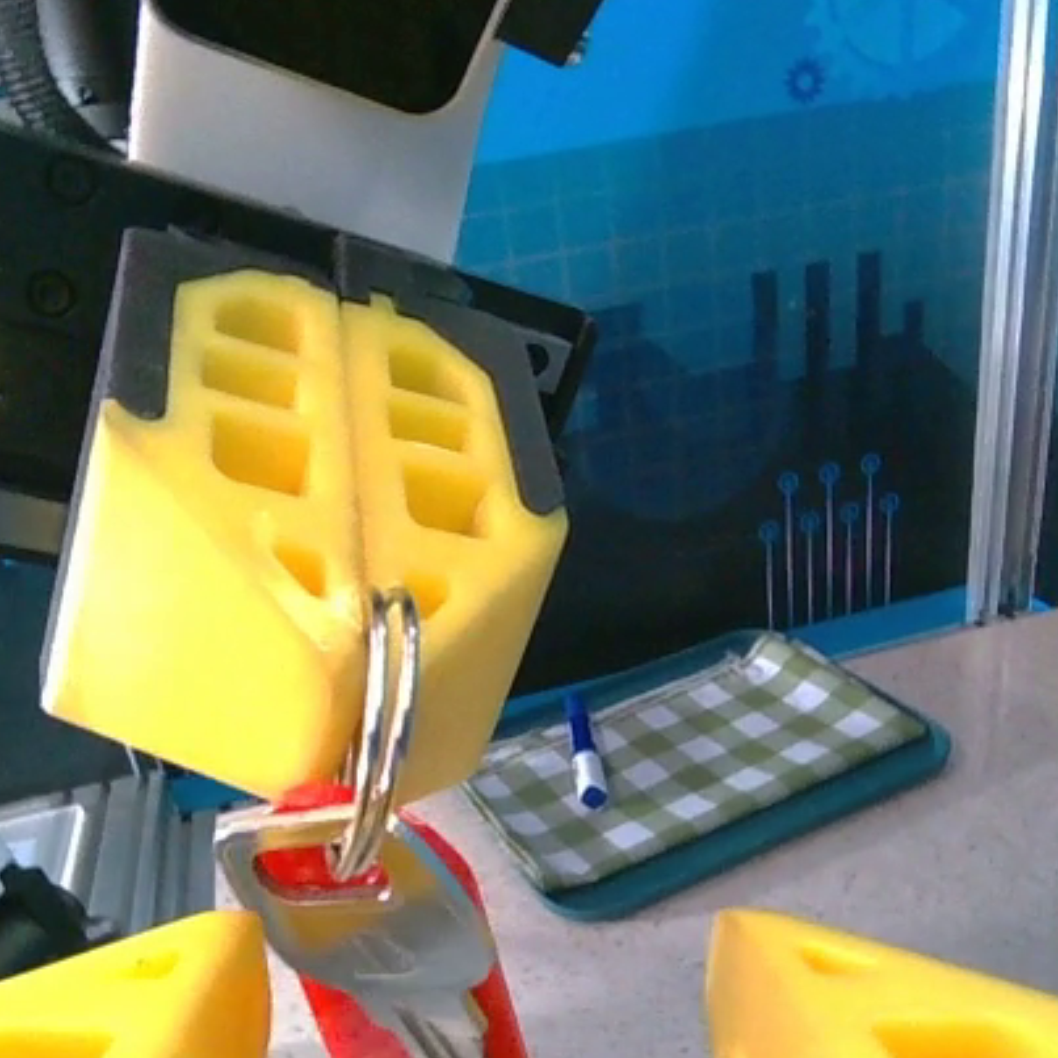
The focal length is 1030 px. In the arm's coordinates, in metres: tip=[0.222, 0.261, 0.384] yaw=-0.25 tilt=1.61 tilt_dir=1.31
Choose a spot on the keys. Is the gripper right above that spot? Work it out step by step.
Keys: at (376, 933)
Spot straight below the gripper: (486, 962)
Error right in the image ≈ -0.009 m
Error up in the image ≈ -0.002 m
Image right, in the arm's axes = (cos(yaw), sin(yaw)) = (cos(-0.25), sin(-0.25)) = (0.969, -0.247)
Image up, in the arm's axes = (-sin(yaw), cos(yaw)) = (0.247, 0.969)
Move = error right × image right + error up × image up = -0.009 × (0.969, -0.247) + (-0.002) × (0.247, 0.969) = (-0.009, 0.000) m
New position = tip + move = (0.222, 0.261) + (-0.009, 0.000) = (0.213, 0.261) m
Length of the move = √((-0.009)² + 0.000²) = 0.009 m
Lined up (within 0.02 m)? 0.009 < 0.02, so yes
